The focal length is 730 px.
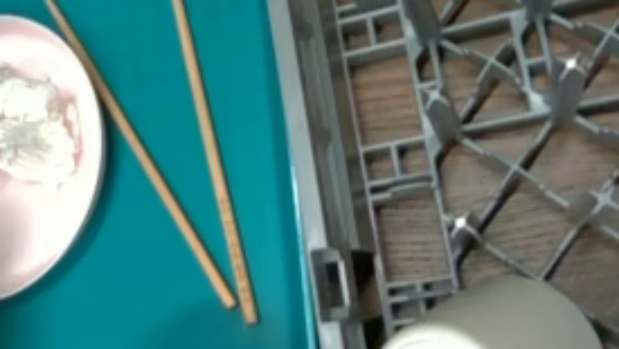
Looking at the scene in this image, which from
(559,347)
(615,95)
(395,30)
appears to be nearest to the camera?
(559,347)

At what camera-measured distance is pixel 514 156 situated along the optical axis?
0.378 metres

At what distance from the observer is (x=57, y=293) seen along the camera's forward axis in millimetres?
441

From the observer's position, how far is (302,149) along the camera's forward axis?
308 mm

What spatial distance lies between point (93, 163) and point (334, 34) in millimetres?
163

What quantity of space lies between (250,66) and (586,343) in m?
0.228

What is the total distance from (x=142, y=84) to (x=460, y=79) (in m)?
0.189

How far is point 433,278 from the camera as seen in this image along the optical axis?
370 mm

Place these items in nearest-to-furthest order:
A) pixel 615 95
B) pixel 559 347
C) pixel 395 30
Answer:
pixel 559 347, pixel 615 95, pixel 395 30

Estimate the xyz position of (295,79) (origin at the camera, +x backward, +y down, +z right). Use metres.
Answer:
(-0.312, -0.040, -0.007)

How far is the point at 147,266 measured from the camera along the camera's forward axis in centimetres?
42.8

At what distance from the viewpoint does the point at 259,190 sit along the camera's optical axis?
41.6 centimetres

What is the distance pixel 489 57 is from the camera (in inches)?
15.21

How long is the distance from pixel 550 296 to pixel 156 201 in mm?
224

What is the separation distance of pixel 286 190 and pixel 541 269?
136mm

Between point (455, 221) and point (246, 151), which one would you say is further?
point (246, 151)

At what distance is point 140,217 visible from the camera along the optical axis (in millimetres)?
433

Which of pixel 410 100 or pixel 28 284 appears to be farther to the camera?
pixel 28 284

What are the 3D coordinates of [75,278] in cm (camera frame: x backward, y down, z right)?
(-44.0, 6.4, -14.5)

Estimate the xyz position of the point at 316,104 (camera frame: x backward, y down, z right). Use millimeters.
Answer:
(-338, -32, 2)

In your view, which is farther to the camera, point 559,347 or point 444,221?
point 444,221

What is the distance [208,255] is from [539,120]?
0.189 meters

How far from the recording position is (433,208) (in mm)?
385
